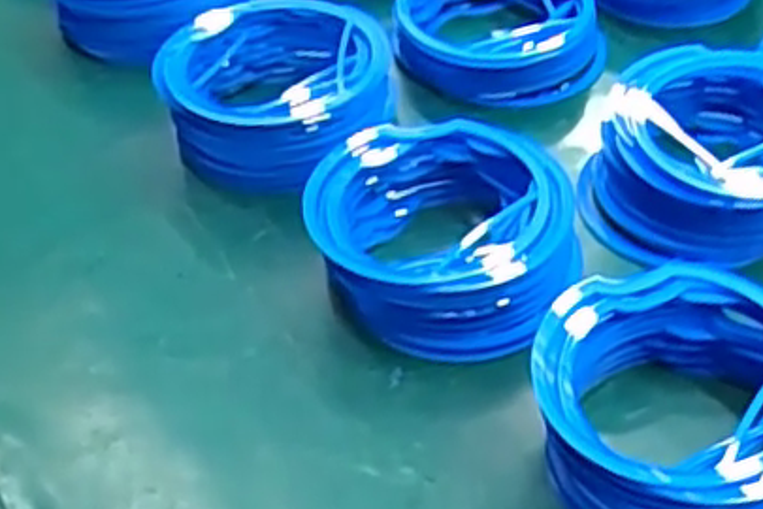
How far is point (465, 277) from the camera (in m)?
0.41
